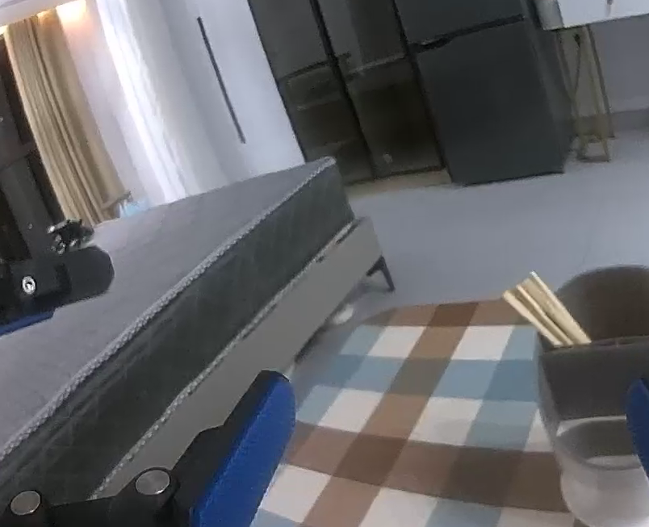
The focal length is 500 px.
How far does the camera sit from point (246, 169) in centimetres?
287.2

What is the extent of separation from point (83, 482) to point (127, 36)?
257.5cm

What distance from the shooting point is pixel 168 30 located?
266.9 centimetres

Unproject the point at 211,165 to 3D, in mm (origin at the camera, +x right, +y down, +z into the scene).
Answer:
(-704, -574, 2933)

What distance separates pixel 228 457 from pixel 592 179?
1.863 m

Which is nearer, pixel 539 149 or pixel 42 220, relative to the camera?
pixel 539 149

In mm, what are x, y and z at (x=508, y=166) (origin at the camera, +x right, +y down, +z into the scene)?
(733, -395, 1892)

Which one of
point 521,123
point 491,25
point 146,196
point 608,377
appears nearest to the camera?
point 608,377

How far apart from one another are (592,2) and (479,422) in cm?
161.0

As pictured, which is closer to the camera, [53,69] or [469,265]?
[469,265]

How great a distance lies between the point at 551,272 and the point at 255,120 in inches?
74.58

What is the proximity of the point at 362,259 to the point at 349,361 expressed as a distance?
0.754 meters

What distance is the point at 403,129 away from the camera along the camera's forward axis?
7.154ft

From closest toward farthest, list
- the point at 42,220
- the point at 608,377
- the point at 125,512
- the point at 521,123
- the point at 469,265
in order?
the point at 125,512 → the point at 608,377 → the point at 469,265 → the point at 521,123 → the point at 42,220

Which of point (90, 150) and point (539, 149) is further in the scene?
point (90, 150)

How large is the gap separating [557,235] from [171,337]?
1.134 meters

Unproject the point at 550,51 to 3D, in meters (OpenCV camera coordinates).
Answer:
(0.867, -0.864, 1.723)

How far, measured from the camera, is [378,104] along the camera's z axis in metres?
2.175

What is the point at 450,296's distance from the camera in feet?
4.466

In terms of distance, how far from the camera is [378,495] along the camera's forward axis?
1.442 ft

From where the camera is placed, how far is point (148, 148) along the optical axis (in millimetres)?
2962

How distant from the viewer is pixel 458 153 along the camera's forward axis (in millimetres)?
1975

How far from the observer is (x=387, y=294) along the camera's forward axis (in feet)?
4.933
